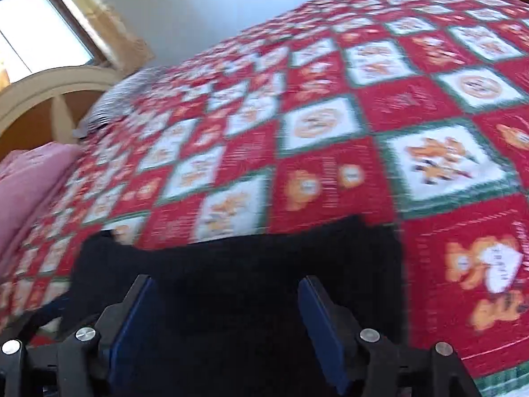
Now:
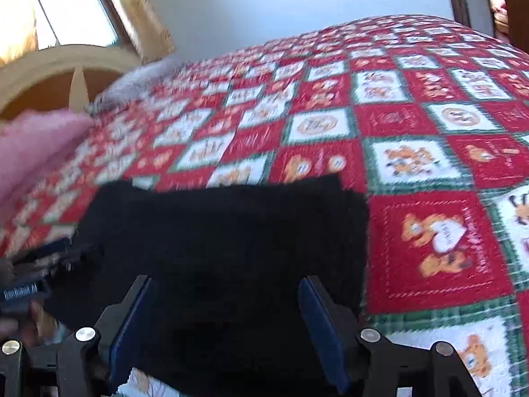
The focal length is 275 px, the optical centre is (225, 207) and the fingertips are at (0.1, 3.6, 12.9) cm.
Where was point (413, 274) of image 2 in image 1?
[464, 329]
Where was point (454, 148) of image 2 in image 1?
[486, 132]
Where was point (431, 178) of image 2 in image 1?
[472, 184]
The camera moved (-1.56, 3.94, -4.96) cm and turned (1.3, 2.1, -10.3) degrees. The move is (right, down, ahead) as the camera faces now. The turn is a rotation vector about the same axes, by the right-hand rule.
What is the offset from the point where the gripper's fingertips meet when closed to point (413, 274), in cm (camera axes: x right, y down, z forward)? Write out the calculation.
In image 1: (464, 329)
Lens distortion: too large to triangulate
Estimated depth ≈ 13.4 cm
Right of the camera ≈ 11.4 cm
Down from the camera ≈ 4.0 cm
Offset = (right, down, depth) - fingertips = (11.4, 4.0, 13.4) - (0.1, 3.6, 12.9) = (11.3, 0.4, 0.5) cm
Is that point where the fingertips would close? no
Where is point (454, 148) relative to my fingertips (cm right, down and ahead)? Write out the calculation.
In image 1: (486, 132)
Lens distortion: too large to triangulate
Estimated depth ≈ 19.3 cm
Right of the camera ≈ 22.4 cm
Down from the camera ≈ -5.8 cm
Offset = (right, down, depth) - fingertips = (22.4, -5.8, 19.3) - (0.1, 3.6, 12.9) = (22.3, -9.4, 6.4) cm
Is that point where the fingertips would close? no
